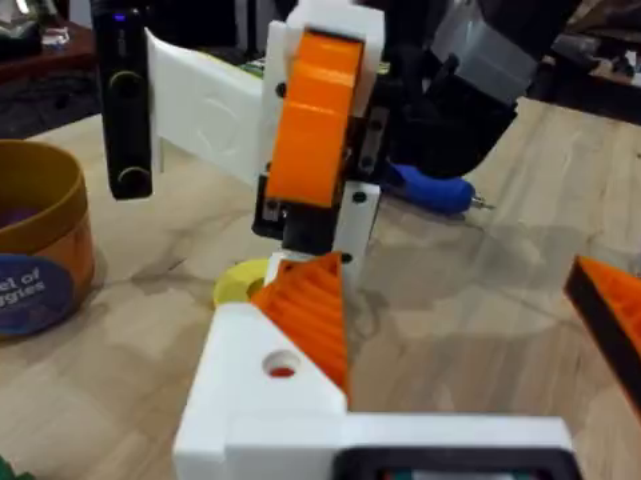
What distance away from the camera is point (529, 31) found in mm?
271

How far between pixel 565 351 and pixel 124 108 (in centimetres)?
36.5

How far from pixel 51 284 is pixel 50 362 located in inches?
2.11

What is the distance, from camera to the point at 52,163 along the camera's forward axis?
39.7 cm

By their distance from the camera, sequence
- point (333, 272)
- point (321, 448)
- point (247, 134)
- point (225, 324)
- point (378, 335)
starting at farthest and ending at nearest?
point (378, 335) > point (247, 134) > point (333, 272) > point (225, 324) > point (321, 448)

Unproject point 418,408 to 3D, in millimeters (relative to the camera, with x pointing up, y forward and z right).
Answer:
(-116, 329, 67)

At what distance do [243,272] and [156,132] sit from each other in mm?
145

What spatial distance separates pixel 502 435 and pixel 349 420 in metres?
0.032

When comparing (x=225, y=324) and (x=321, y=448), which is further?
(x=225, y=324)

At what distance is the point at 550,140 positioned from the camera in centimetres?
73.6

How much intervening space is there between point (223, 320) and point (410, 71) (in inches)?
8.21

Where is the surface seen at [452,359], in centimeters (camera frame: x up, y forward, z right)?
(-9.2, 36.7, 10.1)

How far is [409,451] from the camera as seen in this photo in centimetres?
9.7

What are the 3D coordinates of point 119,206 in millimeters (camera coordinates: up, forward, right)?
(35, 511, -206)

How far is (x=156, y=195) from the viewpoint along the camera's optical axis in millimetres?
533

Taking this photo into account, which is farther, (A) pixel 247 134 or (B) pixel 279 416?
(A) pixel 247 134

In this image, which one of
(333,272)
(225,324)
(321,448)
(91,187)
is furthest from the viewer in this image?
(91,187)

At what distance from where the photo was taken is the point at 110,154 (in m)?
0.312

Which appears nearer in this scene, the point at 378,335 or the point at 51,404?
the point at 51,404

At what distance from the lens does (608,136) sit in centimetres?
77.3

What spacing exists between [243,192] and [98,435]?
306 mm

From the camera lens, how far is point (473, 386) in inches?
13.70

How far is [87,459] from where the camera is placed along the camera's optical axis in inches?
11.42
